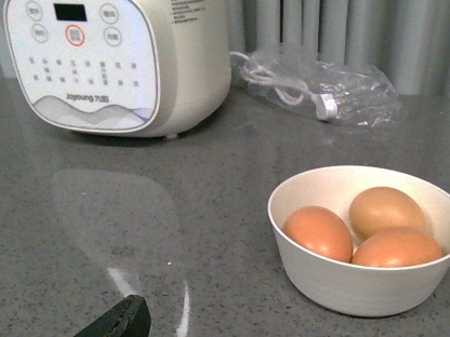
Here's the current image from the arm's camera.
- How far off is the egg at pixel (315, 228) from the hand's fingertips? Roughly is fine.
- The fingertips are 15cm from the egg at pixel (315, 228).
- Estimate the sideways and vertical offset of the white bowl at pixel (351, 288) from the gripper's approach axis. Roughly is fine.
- In the gripper's own frame, pointing the fingers straight at the white bowl at pixel (351, 288) calls for a shift of 3cm right and 8cm down.
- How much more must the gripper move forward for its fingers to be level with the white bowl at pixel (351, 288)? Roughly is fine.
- Approximately 10cm.
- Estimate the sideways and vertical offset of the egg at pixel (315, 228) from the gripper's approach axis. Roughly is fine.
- Aligning the claw with the egg at pixel (315, 228) in the gripper frame takes 1cm right and 6cm down.
